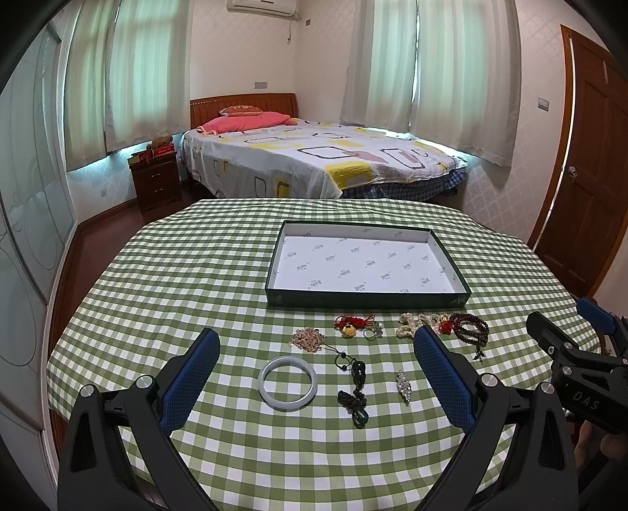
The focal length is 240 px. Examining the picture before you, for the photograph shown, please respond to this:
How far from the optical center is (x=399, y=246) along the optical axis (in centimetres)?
49.3

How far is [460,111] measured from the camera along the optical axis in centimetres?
126.0

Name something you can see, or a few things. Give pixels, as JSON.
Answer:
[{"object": "curtains", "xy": [463, 74]}]

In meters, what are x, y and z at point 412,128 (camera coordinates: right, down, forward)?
(0.804, -1.133, 1.689)

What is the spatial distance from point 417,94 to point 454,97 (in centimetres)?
34.5

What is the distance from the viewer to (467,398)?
61mm

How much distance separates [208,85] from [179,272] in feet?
8.270

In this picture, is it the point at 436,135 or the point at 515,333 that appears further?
the point at 436,135

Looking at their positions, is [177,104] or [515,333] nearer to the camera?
[515,333]

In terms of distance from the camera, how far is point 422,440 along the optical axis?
0.191 m

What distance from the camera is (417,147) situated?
1431 millimetres

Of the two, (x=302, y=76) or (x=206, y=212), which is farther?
(x=302, y=76)

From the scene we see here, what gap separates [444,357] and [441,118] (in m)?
1.960

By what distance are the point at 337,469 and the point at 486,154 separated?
6.326ft

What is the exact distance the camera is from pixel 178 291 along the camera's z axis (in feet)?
1.190

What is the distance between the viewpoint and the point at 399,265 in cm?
44.1

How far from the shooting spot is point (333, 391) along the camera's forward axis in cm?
24.8

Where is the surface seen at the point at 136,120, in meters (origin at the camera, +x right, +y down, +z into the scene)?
(-1.691, -1.331, 1.462)
